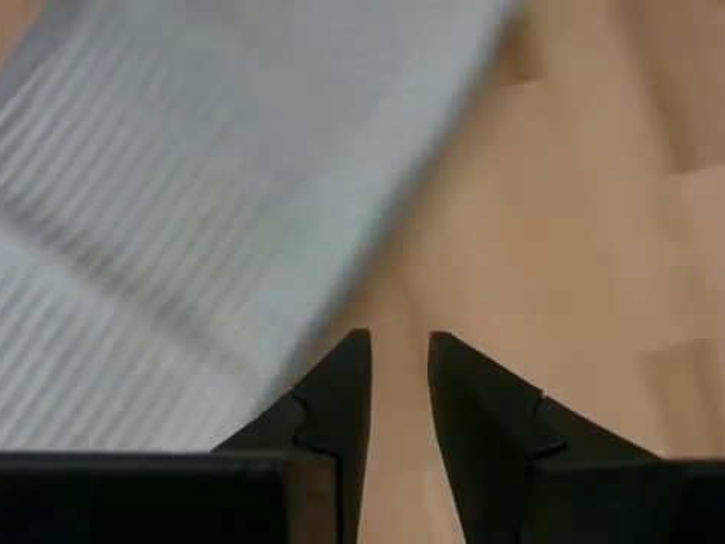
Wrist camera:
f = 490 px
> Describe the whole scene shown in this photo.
A pale grey cloth with ribbed stripes lies on a light brown wood surface, filling much of the left side. Two dark gripper fingers reach in from the bottom edge, with a gap between them. The picture is somewhat blurry.
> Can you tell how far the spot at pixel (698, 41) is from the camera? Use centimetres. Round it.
I'd say 22 cm.
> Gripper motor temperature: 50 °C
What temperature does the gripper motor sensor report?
50 °C
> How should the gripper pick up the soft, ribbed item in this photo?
Pinch it gently by an edge and lift slowly so it doesn't bunch up or slip.
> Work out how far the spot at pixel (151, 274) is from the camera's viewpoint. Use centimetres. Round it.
The spot at pixel (151, 274) sits about 19 cm away.
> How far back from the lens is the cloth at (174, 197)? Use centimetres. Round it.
20 cm, roughly.
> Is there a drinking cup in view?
No, there is no drinking cup in view.
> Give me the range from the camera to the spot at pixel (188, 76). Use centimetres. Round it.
Roughly 20 cm from the viewpoint.
